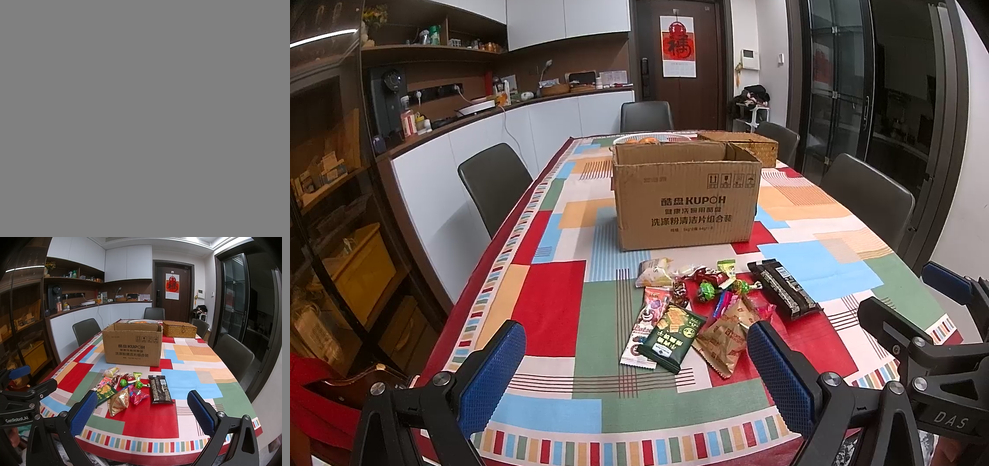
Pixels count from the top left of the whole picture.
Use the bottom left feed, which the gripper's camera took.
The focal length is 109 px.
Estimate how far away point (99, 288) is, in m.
2.121
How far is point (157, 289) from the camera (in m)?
2.239
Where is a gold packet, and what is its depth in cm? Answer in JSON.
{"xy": [118, 401], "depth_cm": 25.7}
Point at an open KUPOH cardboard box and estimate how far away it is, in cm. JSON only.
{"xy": [133, 346], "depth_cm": 41.1}
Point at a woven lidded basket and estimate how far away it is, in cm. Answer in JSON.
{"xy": [178, 329], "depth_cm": 75.4}
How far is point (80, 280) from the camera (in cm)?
129.5
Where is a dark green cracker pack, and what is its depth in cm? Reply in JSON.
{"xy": [104, 392], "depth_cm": 30.7}
